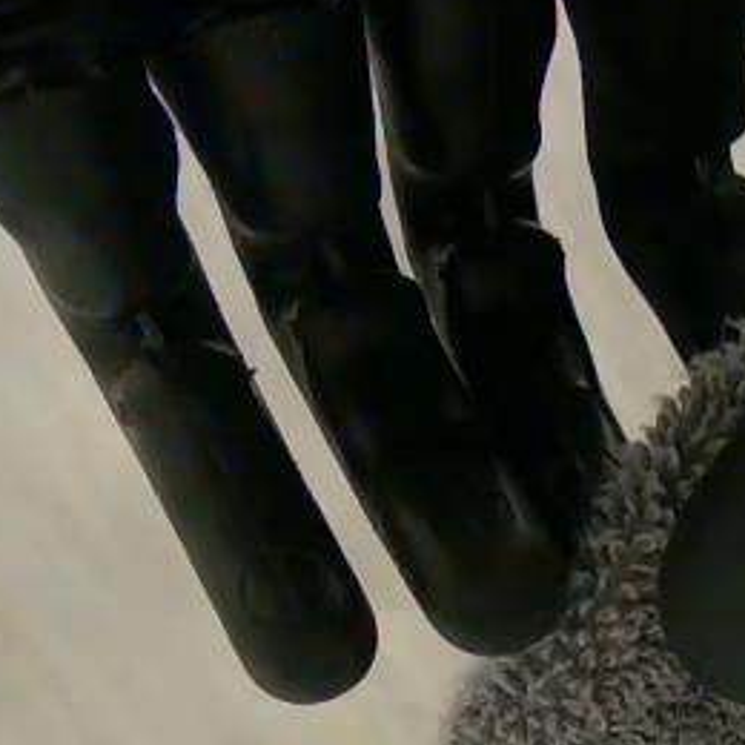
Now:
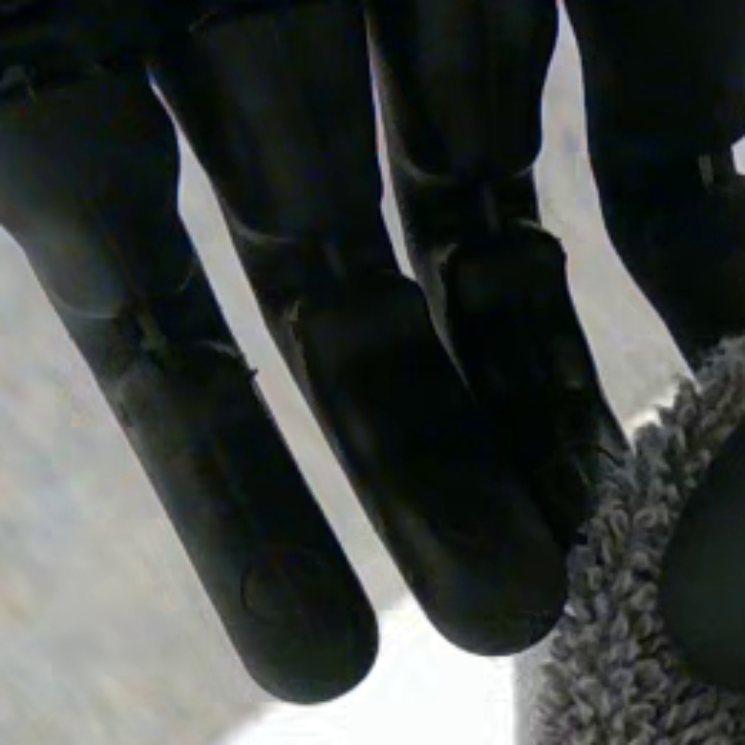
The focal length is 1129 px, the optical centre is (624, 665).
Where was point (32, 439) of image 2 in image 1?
out of view
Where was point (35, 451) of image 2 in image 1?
out of view
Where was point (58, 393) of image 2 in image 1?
out of view
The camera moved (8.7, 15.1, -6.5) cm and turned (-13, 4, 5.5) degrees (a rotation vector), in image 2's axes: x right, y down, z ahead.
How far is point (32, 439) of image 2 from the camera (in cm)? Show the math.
In image 1: out of view, so can't triangulate
Depth by eye: about 62.3 cm
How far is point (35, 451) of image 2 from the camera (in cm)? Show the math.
In image 1: out of view, so can't triangulate
Depth by eye: about 62.4 cm
